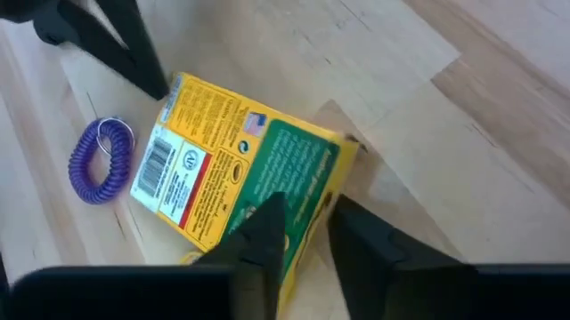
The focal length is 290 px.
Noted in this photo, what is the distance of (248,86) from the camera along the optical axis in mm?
153

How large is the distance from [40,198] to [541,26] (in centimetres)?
30.5

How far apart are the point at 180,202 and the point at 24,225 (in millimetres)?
171

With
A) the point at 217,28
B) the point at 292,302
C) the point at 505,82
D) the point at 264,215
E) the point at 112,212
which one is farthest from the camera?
the point at 112,212

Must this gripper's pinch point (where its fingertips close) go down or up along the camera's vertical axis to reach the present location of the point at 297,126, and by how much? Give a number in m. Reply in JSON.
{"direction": "up", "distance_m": 0.031}

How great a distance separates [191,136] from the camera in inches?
5.63

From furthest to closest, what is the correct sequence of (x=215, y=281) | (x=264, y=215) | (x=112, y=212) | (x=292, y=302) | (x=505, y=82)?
(x=112, y=212)
(x=292, y=302)
(x=505, y=82)
(x=264, y=215)
(x=215, y=281)

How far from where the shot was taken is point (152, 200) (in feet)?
0.503

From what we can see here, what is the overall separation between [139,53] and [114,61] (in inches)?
0.46

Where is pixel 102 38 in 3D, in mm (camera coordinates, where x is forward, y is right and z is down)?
(127, -80, -53)

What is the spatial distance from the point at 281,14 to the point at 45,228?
0.733 feet

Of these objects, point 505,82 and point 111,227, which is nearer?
point 505,82

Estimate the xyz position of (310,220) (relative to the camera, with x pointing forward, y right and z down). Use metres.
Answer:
(0.112, 0.010, 0.024)

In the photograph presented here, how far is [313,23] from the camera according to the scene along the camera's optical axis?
140 mm

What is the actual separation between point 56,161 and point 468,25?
0.261 metres

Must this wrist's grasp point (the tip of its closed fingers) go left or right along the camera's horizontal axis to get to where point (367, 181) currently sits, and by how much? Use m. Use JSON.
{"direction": "right", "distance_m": 0.025}

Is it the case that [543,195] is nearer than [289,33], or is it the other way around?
[543,195]

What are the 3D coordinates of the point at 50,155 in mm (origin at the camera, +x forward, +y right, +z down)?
(212, -172, -3)

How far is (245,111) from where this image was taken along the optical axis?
0.423ft

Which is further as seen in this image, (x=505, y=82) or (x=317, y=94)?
(x=317, y=94)

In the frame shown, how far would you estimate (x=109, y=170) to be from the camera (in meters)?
0.170

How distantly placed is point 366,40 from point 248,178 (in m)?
0.080

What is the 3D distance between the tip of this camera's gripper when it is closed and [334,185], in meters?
0.013

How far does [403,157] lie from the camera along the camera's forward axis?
11.9 cm

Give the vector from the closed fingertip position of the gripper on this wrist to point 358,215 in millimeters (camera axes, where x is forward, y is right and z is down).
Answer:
(-26, 11, -2)

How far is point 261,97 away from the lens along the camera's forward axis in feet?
0.490

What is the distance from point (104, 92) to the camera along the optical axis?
190 mm
